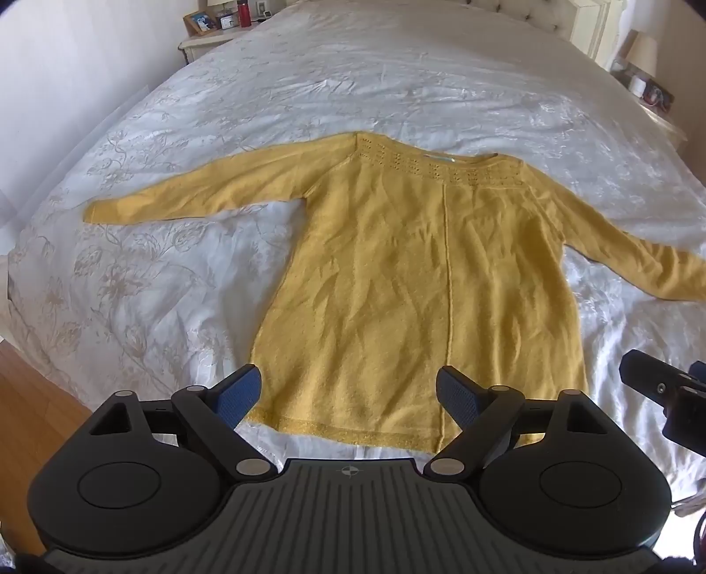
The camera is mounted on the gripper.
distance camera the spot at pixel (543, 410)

0.083 m

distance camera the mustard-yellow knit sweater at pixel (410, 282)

0.384 m

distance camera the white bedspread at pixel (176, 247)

0.409 m

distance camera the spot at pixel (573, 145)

0.554 m

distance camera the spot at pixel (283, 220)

0.441 m

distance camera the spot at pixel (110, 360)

0.332 m

